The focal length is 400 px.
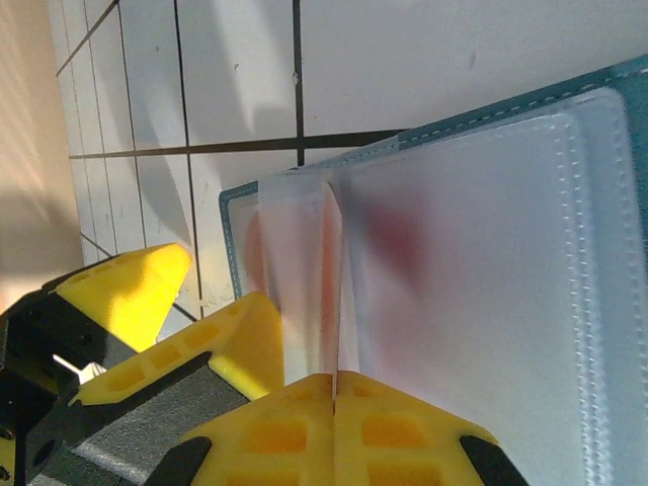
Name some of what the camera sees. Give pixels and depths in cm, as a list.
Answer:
- open card holder (235, 228): 18.0 cm

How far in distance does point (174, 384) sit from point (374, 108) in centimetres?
9.0

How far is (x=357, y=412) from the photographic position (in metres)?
0.071

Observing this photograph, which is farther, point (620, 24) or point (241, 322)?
point (241, 322)

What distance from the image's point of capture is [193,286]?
23.4 cm

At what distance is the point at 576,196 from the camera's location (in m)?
0.073

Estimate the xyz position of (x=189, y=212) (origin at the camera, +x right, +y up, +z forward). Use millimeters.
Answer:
(-74, 19, 221)

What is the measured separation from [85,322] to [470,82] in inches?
7.89

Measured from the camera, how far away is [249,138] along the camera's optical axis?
0.160 meters

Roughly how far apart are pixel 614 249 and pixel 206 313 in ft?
0.650

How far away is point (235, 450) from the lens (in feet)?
0.198

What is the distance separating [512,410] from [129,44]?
0.967 feet

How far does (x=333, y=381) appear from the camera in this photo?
8.4cm

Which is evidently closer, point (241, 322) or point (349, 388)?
point (349, 388)

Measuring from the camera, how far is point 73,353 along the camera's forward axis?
19.6cm

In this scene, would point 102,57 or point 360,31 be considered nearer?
point 360,31

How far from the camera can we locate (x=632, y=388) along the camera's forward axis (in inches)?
2.71

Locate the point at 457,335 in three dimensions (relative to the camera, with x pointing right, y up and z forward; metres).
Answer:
(0.032, -0.021, 0.096)
